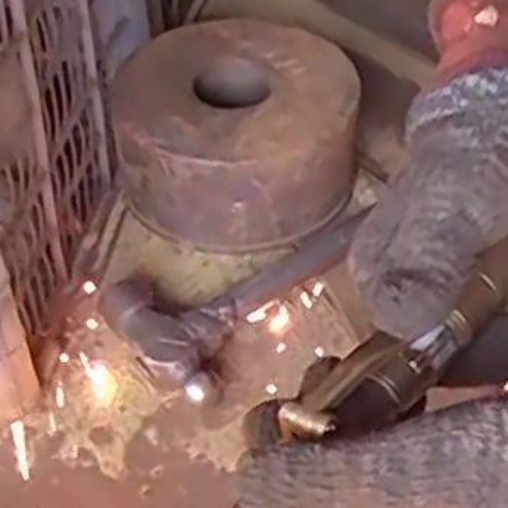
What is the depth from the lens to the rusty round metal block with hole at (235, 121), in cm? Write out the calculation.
Edges: (109, 114), (358, 114)
Real size across the line of sight ≈ 17.2 cm
Size in pixels = 358 − 109 = 249 px
Focal length ≈ 920 px
Depth = focal length × real size / size in pixels = 920 × 17.2 / 249 = 63.6 cm
